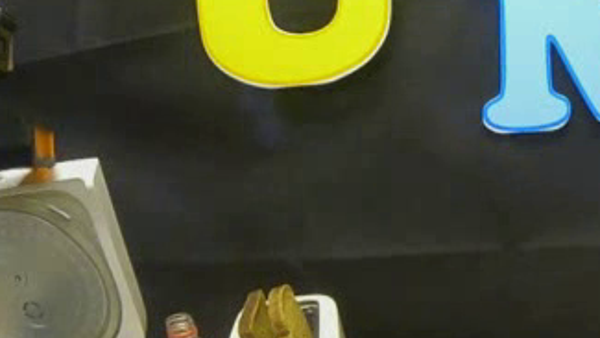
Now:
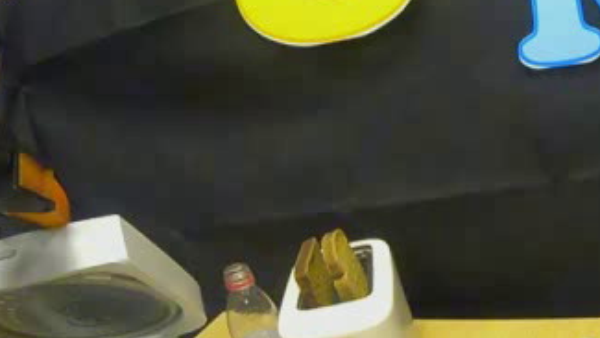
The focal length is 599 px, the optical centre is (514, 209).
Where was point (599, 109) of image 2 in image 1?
[559, 179]
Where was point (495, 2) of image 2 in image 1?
[464, 60]
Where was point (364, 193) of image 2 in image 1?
[315, 243]
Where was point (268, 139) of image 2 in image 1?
[221, 180]
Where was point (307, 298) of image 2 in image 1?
out of view
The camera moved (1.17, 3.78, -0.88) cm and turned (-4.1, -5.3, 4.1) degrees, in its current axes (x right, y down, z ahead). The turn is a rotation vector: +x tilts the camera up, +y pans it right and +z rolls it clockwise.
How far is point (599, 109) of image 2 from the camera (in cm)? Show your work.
Match in image 1: (559, 179)
Lens distortion: too large to triangulate
Depth ~ 74.4 cm
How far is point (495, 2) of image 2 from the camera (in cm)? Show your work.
Match in image 1: (464, 60)
Lens distortion: too large to triangulate
Depth ~ 71.4 cm
